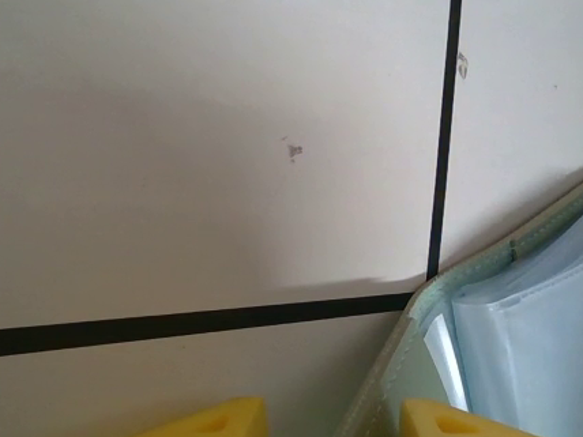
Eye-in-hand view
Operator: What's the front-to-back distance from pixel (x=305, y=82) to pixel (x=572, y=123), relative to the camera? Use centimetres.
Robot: 5.2 centimeters.
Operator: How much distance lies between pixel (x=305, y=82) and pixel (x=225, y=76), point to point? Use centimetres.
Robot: They're about 1.7 centimeters apart.
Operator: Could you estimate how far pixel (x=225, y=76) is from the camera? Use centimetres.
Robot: Maybe 9.4 centimeters.
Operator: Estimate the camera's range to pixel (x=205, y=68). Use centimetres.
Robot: 9.2 centimeters from the camera.
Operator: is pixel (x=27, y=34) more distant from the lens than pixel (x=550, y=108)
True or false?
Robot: False
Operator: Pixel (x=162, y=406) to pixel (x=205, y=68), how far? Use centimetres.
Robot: Around 5.8 centimeters.
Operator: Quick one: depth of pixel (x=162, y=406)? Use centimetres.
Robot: Close to 9.3 centimeters.
